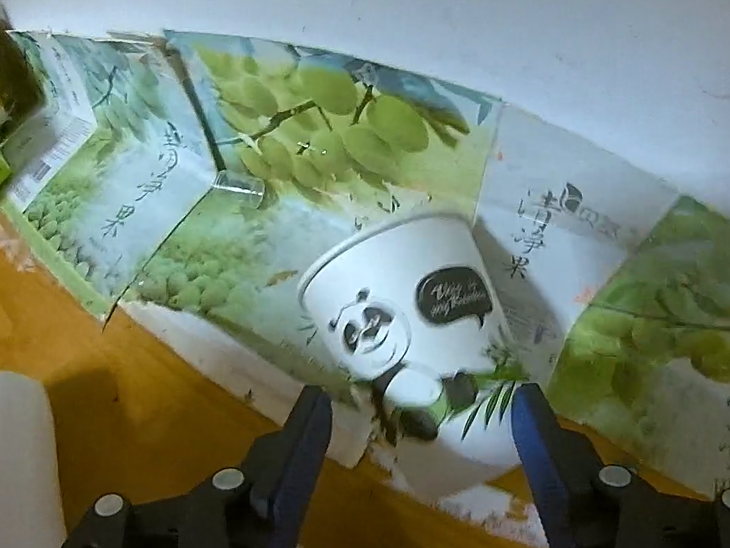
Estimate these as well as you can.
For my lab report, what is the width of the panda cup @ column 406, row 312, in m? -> 0.052 meters
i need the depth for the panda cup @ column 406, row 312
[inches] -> 4.9 inches
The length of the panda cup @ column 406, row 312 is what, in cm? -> 8.6 centimeters
